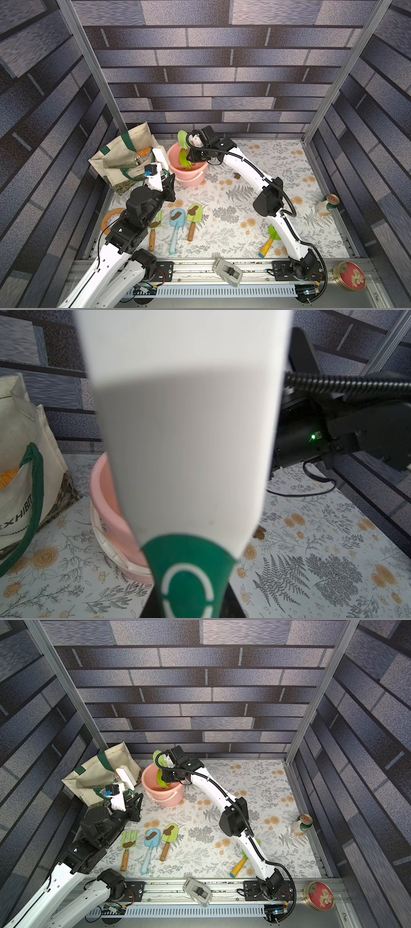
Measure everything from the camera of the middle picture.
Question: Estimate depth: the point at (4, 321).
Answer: 35cm.

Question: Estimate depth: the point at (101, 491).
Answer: 27cm.

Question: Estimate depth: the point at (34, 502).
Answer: 25cm.

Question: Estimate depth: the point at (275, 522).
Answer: 57cm.

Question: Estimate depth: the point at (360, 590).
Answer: 49cm.

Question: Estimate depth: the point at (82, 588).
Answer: 32cm.

